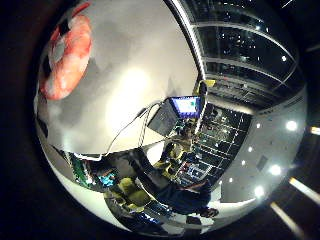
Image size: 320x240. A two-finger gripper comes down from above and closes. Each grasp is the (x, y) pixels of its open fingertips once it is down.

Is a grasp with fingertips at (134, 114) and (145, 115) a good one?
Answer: Yes

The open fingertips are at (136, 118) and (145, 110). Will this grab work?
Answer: No

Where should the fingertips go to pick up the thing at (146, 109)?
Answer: [[138, 109], [143, 118]]

